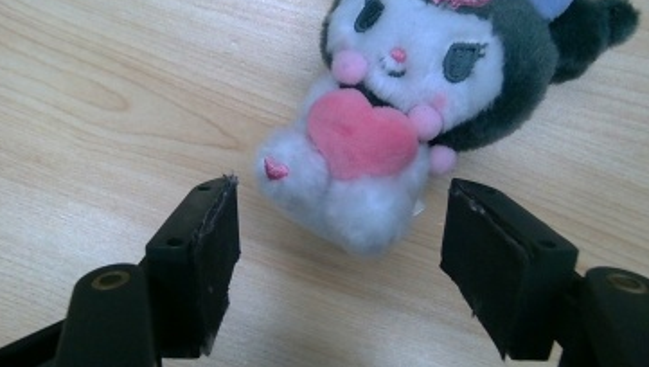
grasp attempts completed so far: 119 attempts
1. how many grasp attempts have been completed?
119 grasp attempts have been completed so far.
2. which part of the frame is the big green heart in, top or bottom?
top half, but the heart is pink, not green
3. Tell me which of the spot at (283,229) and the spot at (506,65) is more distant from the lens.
The spot at (283,229)
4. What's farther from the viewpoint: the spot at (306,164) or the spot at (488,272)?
The spot at (306,164)
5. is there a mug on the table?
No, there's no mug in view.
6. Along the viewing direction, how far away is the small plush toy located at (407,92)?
Approx. 11.7 cm
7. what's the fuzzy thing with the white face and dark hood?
a plush toy
